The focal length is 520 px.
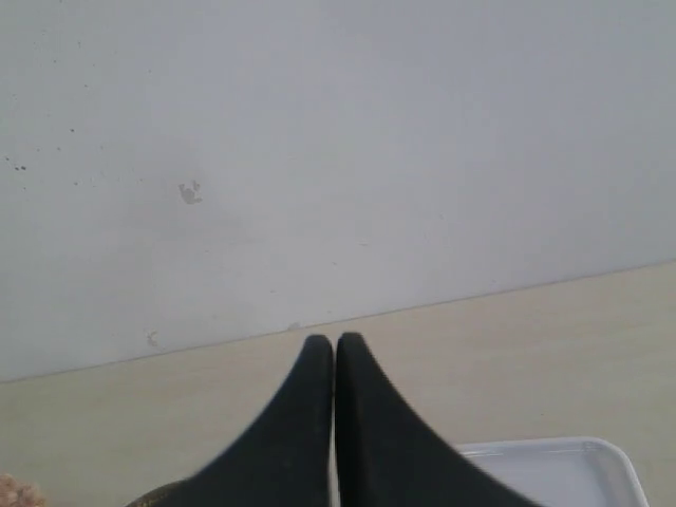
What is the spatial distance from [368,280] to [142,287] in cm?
31.3

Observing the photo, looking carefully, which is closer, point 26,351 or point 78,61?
point 78,61

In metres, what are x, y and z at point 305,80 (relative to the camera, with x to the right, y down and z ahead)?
(-0.035, -0.171, 0.591)

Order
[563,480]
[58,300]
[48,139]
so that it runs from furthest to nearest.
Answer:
[58,300] → [48,139] → [563,480]

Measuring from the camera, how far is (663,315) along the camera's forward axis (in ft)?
1.872

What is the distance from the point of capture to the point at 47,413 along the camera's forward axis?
706 millimetres

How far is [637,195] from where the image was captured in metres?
0.624

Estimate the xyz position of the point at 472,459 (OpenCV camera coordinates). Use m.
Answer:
(0.119, 0.200, 0.458)

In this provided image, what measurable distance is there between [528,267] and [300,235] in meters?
0.298

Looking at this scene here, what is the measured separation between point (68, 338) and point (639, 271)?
2.581 ft

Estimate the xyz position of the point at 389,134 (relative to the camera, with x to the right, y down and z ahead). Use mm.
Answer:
(62, -114, 611)

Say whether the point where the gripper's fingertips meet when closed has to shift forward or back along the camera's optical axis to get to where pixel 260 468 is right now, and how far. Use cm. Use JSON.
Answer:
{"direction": "back", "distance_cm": 5.4}

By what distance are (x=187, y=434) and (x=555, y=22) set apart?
0.600 metres

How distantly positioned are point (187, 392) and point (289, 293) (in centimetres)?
18.0

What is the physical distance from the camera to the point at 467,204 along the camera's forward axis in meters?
0.643

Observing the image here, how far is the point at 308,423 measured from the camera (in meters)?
0.078

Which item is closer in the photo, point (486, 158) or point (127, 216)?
point (486, 158)

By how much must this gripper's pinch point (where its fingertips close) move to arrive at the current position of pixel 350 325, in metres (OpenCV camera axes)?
(0.019, 0.097, 0.591)

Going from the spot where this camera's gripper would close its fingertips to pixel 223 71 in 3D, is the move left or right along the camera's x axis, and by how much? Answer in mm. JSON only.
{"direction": "left", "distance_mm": 128}

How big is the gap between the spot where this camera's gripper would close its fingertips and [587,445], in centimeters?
40.6

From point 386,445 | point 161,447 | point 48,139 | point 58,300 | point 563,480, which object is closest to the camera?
point 386,445

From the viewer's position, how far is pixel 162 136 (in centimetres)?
63.1

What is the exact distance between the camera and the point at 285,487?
0.061 meters

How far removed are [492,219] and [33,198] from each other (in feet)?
1.924

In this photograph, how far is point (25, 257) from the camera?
71.4 cm

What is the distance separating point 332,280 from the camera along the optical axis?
700 mm
